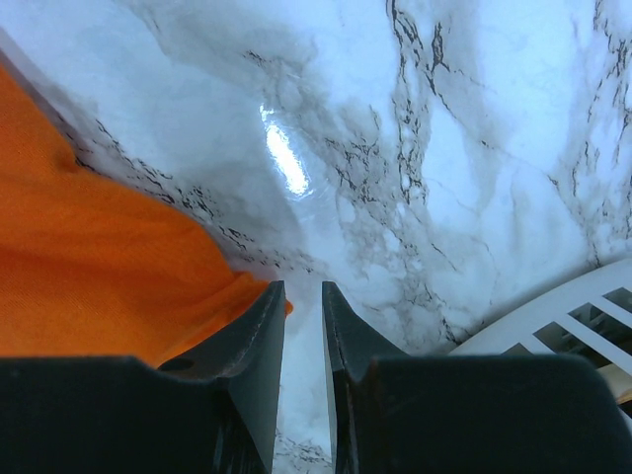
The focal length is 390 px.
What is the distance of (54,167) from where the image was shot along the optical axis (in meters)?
0.12

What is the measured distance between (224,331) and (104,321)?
0.07 meters

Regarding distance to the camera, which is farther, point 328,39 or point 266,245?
point 266,245

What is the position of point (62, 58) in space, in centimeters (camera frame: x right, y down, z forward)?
(-7.6, -5.4, 11.4)

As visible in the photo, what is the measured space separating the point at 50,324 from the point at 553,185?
0.23 m

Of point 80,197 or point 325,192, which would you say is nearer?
point 80,197

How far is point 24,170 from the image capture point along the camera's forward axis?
0.11 metres

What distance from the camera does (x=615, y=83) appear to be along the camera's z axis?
0.17 metres

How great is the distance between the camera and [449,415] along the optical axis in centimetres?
3.1

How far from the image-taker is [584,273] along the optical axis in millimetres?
237

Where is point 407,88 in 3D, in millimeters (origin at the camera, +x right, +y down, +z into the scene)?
(34, -58, 149)

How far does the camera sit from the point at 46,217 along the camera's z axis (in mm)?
123

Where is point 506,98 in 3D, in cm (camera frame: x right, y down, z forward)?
(7.9, -6.0, 16.3)

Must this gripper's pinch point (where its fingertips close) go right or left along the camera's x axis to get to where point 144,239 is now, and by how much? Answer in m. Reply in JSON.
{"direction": "left", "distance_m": 0.056}

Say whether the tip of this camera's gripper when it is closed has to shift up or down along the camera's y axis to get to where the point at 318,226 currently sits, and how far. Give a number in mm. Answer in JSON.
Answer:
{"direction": "up", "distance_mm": 25}

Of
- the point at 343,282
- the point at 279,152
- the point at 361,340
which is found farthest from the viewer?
the point at 343,282

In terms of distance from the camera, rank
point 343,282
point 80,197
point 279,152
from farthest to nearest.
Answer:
point 343,282 → point 279,152 → point 80,197

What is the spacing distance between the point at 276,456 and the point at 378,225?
0.17 metres

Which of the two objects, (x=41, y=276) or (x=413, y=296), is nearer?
(x=41, y=276)

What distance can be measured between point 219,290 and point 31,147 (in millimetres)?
78

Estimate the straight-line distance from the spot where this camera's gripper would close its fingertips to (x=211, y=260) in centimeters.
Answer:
3.7

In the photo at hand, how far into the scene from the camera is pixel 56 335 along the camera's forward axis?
0.13 m

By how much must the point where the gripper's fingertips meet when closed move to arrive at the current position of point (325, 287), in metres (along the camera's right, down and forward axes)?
(0.008, -0.002, -0.012)

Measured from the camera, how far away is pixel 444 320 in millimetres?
222

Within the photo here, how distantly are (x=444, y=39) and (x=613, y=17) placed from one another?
3.06 inches

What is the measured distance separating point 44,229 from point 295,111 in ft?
0.30

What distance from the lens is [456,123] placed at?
162mm
